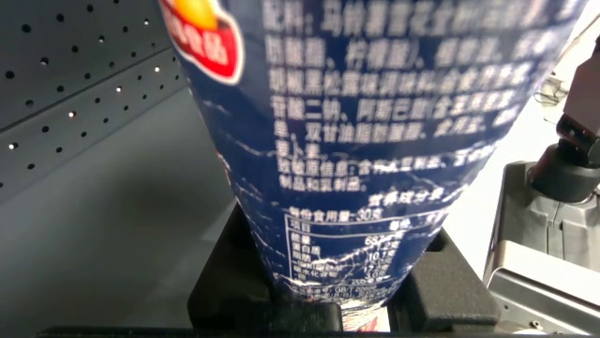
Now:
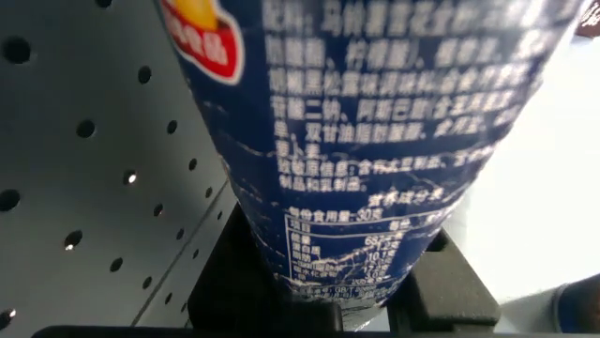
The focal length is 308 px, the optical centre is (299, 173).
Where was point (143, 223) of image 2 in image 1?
[64, 49]
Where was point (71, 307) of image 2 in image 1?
[17, 62]
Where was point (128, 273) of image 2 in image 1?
[50, 71]
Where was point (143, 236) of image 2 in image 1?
[63, 57]
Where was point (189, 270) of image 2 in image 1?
[90, 107]
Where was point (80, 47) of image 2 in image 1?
out of view
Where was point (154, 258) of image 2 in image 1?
[67, 76]
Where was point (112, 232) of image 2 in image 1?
[46, 40]
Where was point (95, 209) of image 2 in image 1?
[40, 21]
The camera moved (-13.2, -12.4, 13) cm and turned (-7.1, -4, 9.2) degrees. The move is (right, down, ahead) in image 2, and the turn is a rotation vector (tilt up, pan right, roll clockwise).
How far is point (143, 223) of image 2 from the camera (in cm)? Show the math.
In image 1: (64, 49)
Lens distortion: small
Corrected for the turn = (64, 49) rotated by (7.1, 4, -9.2) degrees = (66, 49)
Shift in y = 49 - 223 = -174 px
Pixels from centre = 49 - 173 = -124 px
Depth = (focal length * move down - pixels from centre * move ahead) / shift = (308 * (-12.4) - (-124) * 13) / (-174) = (-3819.2 - (-1612)) / (-174) = -2207.2 / (-174) = 12.7 cm
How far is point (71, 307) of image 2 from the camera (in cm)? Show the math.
In image 1: (17, 62)
Lens distortion: small
Corrected for the turn = (17, 62) rotated by (7.1, 4, -9.2) degrees = (27, 70)
Shift in y = 70 - 307 = -237 px
Pixels from centre = 70 - 173 = -103 px
Depth = (focal length * move down - pixels from centre * move ahead) / shift = (308 * (-12.4) - (-103) * 13) / (-237) = (-3819.2 - (-1339)) / (-237) = -2480.2 / (-237) = 10.5 cm
